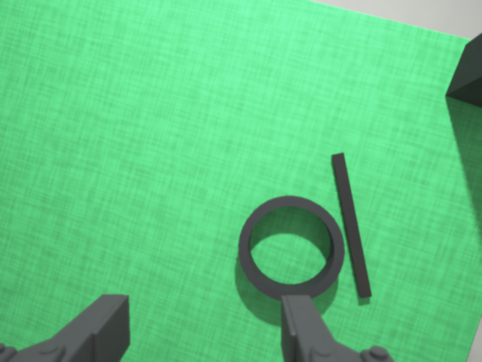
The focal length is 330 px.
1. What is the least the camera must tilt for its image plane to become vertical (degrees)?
84
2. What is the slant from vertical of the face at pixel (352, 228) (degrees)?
90
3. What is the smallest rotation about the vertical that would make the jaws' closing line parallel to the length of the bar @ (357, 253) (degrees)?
79
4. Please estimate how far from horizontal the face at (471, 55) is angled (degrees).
90
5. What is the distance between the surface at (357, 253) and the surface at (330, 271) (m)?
0.03
